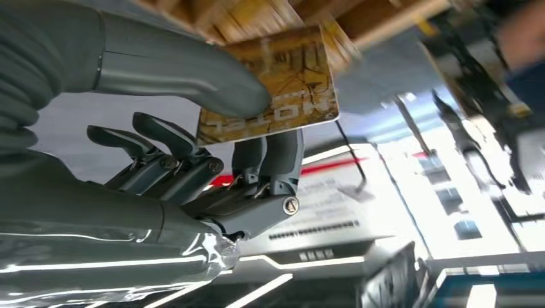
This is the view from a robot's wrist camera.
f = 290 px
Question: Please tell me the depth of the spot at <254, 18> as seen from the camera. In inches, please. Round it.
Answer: 9 inches

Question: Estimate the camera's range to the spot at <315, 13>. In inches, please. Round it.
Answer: 9 inches

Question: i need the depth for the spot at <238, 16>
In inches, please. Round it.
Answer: 10 inches

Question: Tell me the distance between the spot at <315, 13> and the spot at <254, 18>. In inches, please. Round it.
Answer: 2 inches

